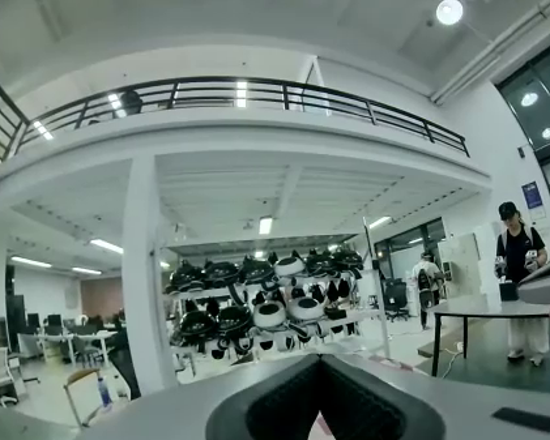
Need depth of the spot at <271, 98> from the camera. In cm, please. 235.8 centimetres
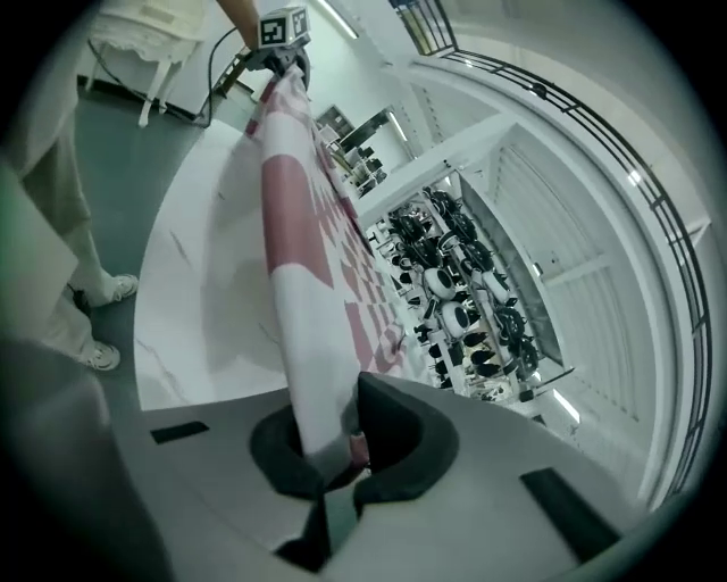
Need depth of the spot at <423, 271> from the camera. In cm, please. 139.2 centimetres
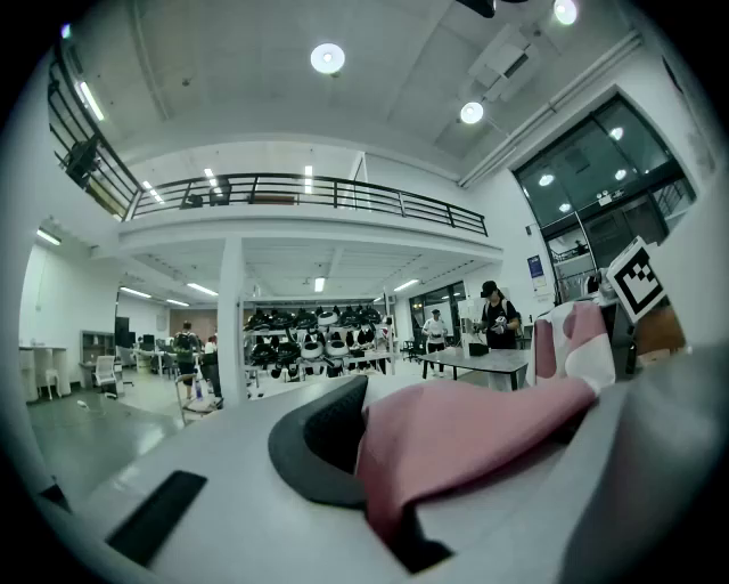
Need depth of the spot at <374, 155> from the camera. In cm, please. 335.8 centimetres
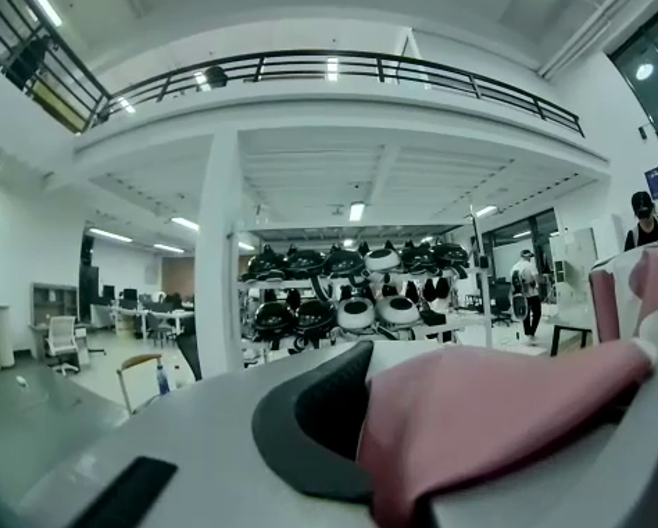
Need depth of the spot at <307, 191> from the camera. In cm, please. 326.5 centimetres
